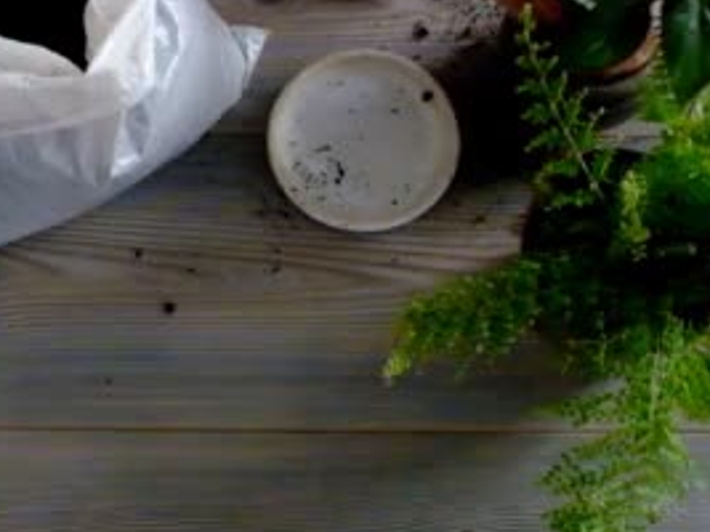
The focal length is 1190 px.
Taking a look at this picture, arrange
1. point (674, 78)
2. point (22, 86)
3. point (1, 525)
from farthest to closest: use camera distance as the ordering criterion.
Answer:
point (1, 525) > point (22, 86) > point (674, 78)

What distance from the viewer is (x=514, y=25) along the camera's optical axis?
2.43ft

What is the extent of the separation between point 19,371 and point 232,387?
16 cm

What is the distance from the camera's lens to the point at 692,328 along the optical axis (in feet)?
2.14

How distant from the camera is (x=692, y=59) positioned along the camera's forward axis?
21.9 inches

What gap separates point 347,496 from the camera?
34.7 inches

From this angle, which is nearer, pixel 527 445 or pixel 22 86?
pixel 22 86

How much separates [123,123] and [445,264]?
0.86 ft

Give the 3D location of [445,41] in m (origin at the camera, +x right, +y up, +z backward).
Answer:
(0.07, 0.17, -0.91)

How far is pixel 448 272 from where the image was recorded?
2.93 ft

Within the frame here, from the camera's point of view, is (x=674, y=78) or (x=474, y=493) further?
(x=474, y=493)

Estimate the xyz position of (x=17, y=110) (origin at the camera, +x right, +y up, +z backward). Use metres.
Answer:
(-0.21, 0.10, -0.73)

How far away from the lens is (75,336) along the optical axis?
0.88 metres

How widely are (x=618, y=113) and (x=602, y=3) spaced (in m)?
0.23

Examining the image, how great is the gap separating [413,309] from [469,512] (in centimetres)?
26

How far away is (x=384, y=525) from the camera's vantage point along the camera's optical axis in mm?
880

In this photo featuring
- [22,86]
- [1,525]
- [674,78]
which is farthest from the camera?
[1,525]

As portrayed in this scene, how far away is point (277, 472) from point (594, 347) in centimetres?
30

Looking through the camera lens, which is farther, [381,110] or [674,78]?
[381,110]

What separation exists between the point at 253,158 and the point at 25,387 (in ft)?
0.78

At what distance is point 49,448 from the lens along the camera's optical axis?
2.88 ft

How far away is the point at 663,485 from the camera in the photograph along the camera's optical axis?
638 millimetres

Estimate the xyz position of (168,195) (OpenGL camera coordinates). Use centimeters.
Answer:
(-14, 5, -90)
